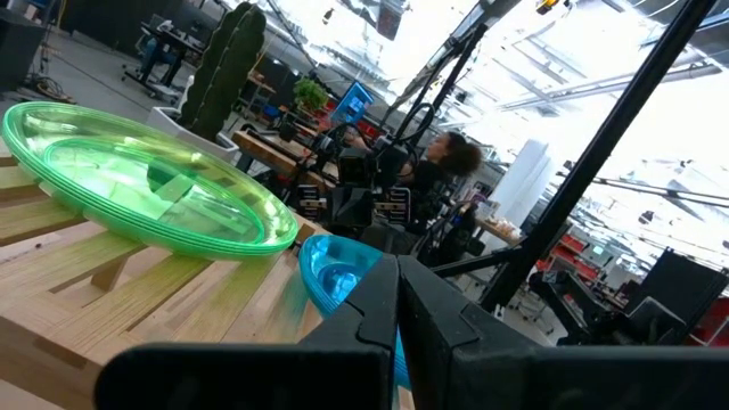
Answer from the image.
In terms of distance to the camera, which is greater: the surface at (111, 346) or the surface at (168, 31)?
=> The surface at (168, 31).
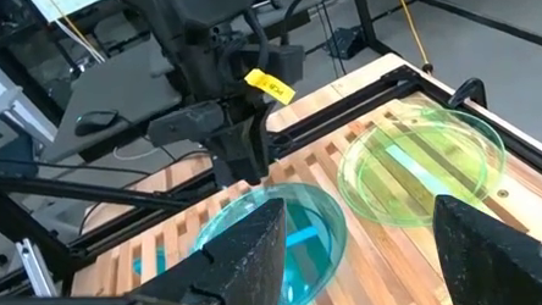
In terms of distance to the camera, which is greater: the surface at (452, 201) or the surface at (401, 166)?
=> The surface at (401, 166).
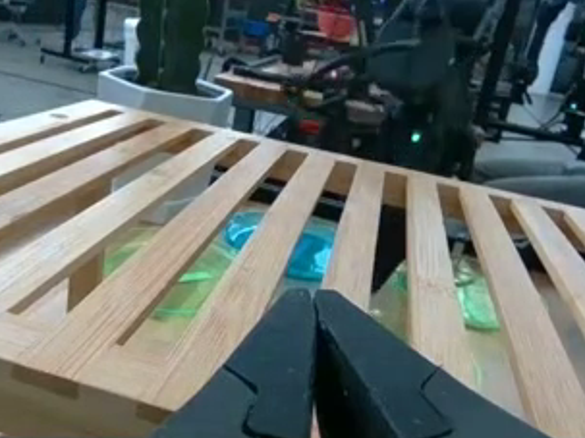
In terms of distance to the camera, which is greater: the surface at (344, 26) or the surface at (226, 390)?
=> The surface at (344, 26).
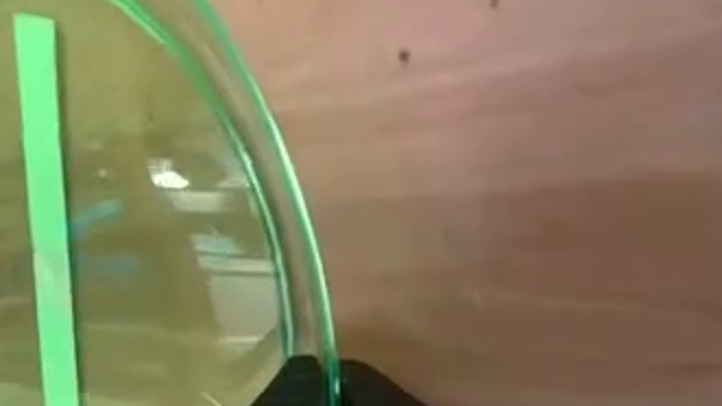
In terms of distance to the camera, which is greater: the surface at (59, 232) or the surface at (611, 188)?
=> The surface at (59, 232).
